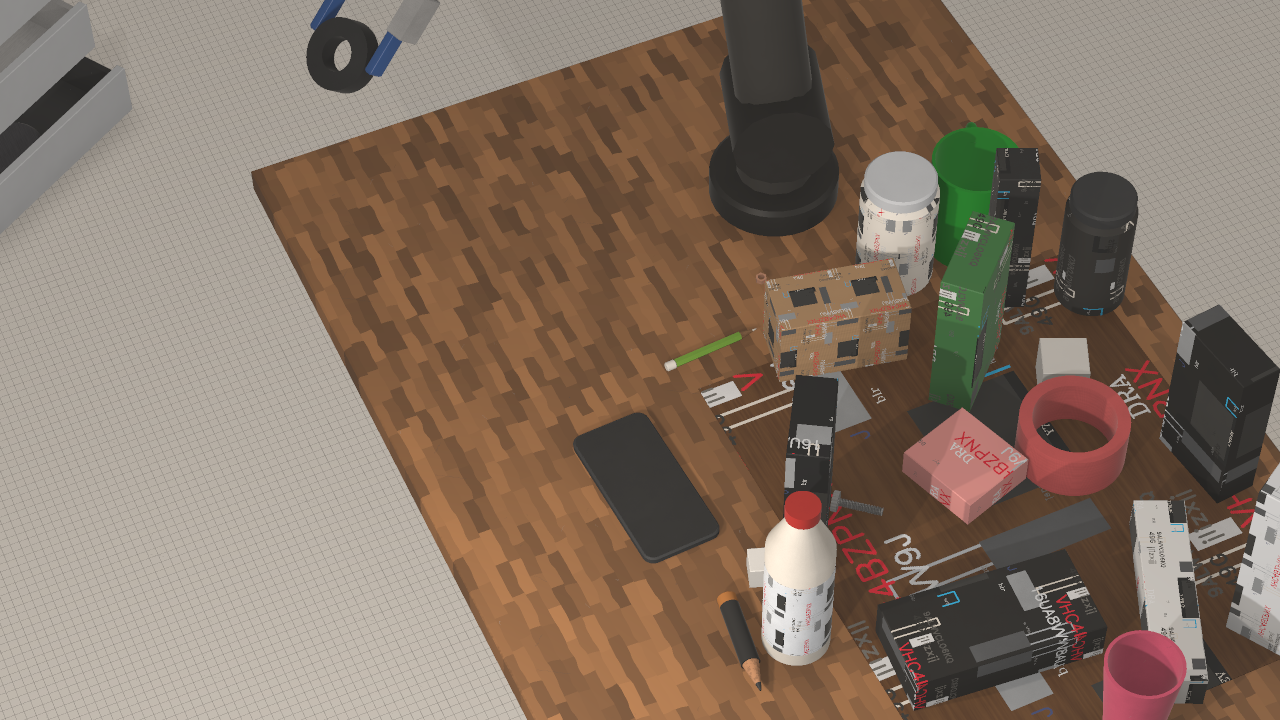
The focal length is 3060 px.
(1) Give me the range from the camera to the box @ 990,629. Give it in m. Number only.
Solution: 2.59
(2) Estimate the distance from the camera to the phone @ 646,487. Give it in m. Number only.
Solution: 2.73
(3) Where along the depth axis is the point at 874,338, counting from the camera? Give it in m. Number only.
Solution: 2.80
(4) What is the true 3D distance from the point at 1148,255 to the phone @ 646,487? Give it in m. Number only.
Solution: 1.23
